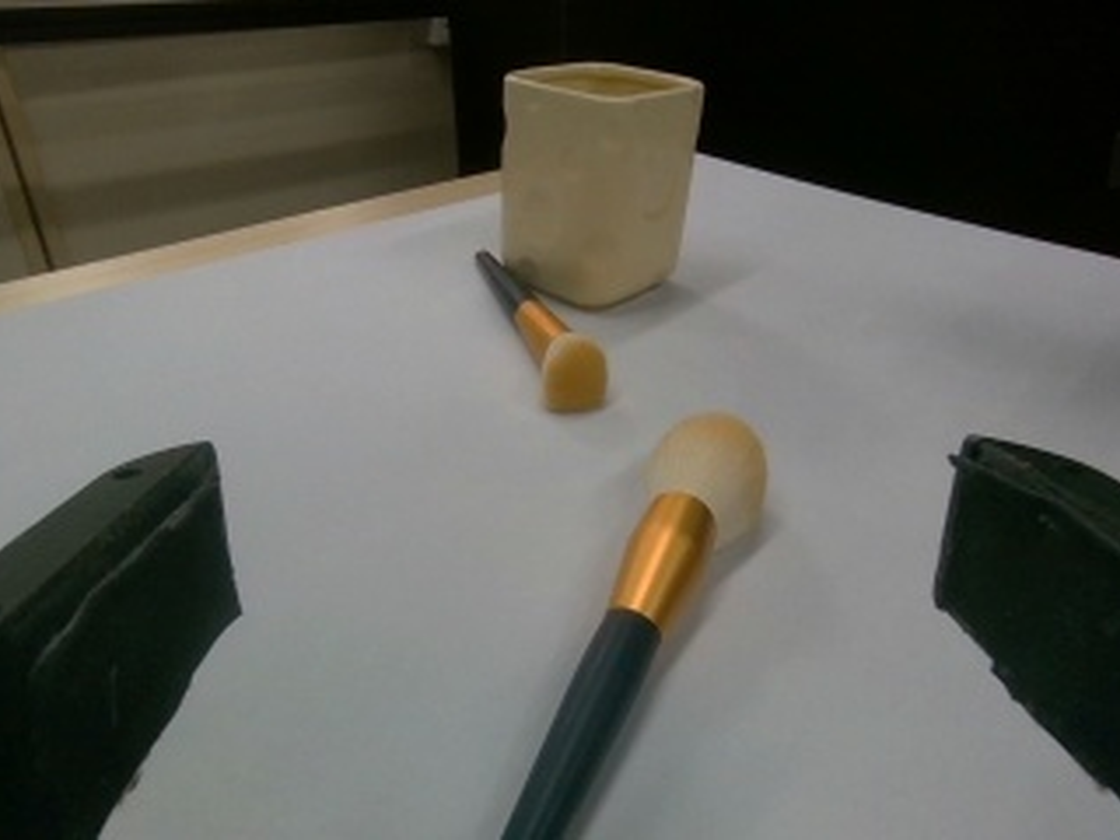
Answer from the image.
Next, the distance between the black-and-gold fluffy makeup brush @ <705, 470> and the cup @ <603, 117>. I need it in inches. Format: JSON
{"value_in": 7}
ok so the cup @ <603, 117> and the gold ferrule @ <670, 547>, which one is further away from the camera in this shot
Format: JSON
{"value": "cup"}
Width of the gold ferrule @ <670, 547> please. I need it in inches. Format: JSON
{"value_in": 1}
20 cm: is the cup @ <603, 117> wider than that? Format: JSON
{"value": false}
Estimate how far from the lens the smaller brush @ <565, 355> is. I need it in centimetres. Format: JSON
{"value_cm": 32}
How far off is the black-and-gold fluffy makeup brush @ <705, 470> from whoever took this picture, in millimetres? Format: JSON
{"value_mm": 239}
